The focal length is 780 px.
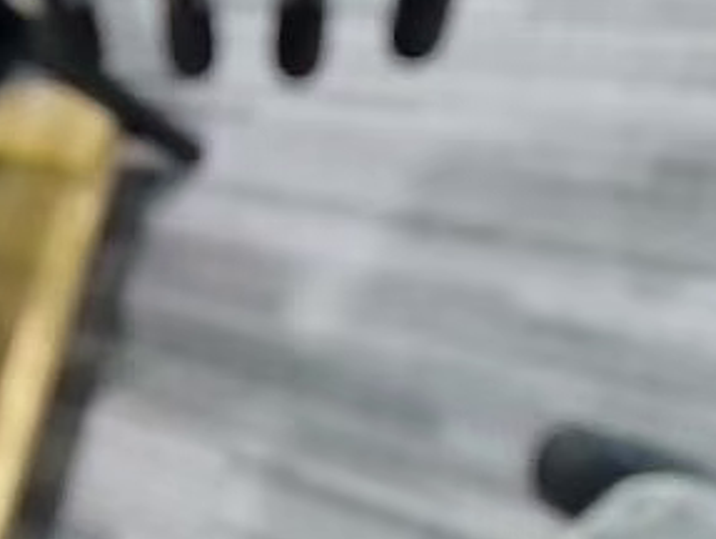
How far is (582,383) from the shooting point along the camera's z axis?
0.614 metres

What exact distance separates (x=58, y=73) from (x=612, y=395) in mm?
464

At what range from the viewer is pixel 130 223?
75.6cm

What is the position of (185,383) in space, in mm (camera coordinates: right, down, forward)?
(-155, 102, 702)

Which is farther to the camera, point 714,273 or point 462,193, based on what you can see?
point 462,193

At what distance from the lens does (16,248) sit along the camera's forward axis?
0.640 metres

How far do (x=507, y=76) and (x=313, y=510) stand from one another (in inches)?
15.45

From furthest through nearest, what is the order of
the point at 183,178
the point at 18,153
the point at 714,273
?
the point at 183,178, the point at 18,153, the point at 714,273

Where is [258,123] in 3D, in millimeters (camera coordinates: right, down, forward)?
(-95, -140, 738)

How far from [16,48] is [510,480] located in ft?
1.904

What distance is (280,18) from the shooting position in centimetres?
16.4

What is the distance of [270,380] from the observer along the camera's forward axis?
0.680m

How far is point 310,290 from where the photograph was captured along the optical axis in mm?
686

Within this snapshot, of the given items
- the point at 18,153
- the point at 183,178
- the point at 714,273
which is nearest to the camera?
the point at 714,273

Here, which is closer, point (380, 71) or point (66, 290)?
point (66, 290)

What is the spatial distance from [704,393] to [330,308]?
0.280 metres

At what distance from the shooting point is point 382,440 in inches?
25.36

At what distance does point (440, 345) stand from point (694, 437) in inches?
7.19

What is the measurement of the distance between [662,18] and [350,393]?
388 mm

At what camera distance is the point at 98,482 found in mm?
706

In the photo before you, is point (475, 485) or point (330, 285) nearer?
point (475, 485)

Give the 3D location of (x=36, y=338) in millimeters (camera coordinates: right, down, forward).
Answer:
(-261, 56, 618)

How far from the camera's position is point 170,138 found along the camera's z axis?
687mm
